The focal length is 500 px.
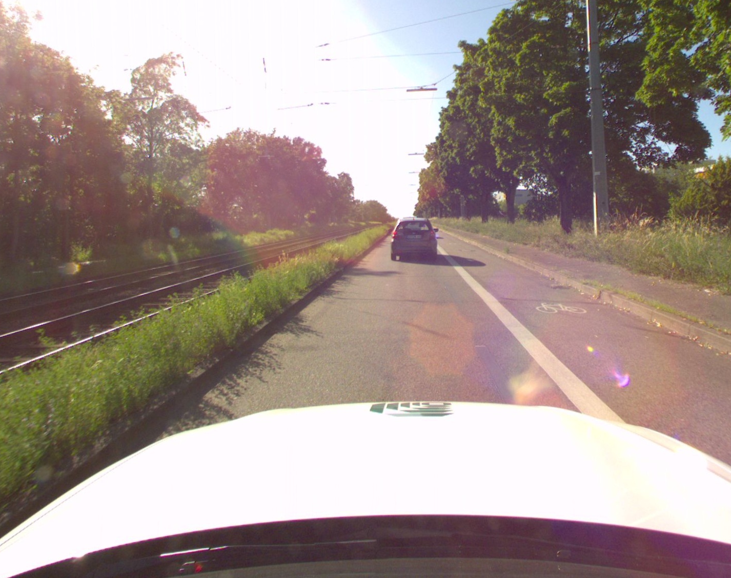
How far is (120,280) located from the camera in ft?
51.6

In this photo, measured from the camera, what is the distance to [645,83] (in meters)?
10.5

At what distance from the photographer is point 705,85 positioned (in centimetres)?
940

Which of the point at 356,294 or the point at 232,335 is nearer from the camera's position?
the point at 232,335

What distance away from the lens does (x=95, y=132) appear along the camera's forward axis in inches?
1017

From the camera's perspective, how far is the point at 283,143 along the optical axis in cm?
6476

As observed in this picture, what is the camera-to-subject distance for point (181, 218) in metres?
54.8

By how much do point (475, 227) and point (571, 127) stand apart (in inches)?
862

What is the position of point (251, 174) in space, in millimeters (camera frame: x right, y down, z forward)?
(-14190, -14499, 62924)

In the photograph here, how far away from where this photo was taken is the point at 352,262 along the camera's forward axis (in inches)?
651

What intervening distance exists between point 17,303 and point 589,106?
65.0 feet

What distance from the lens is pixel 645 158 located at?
18.4 m

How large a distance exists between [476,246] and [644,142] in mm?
9100

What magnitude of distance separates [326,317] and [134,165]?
2985cm

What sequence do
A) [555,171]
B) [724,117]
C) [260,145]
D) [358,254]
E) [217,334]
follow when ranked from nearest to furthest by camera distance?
[217,334]
[724,117]
[358,254]
[555,171]
[260,145]

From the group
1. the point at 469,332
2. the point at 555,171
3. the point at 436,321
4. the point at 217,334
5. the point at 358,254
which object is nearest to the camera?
the point at 217,334

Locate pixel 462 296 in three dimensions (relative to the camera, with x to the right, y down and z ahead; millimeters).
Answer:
(1845, 123, 9349)

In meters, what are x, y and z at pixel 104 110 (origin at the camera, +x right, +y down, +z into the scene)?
(-14.01, -9.62, 26.95)

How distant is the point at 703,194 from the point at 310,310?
4362 centimetres

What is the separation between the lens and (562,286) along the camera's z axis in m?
10.5

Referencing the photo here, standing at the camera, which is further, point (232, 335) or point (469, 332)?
point (469, 332)

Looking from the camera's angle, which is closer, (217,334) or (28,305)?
(217,334)

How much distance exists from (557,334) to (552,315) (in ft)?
4.09
